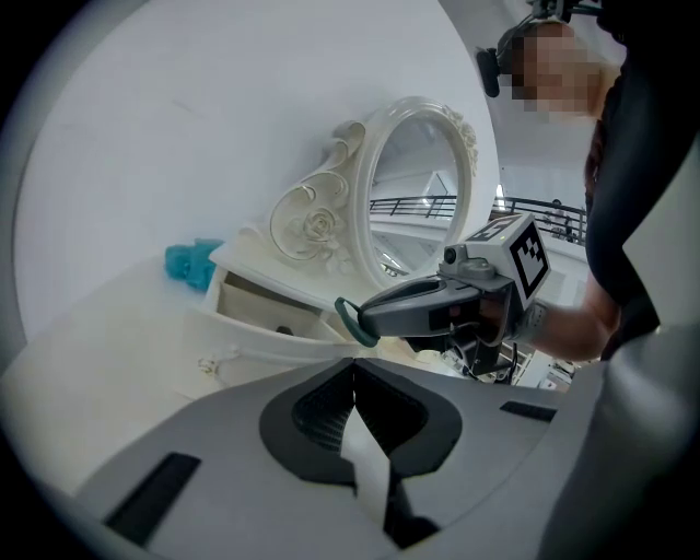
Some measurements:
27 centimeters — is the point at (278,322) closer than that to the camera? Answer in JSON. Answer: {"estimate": true}
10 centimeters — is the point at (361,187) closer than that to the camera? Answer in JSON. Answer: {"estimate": false}
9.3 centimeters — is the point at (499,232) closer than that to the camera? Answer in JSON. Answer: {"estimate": false}
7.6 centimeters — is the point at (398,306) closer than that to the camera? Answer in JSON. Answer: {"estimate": false}
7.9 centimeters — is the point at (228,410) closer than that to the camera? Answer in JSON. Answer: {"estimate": true}
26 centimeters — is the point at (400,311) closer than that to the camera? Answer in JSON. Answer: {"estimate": true}
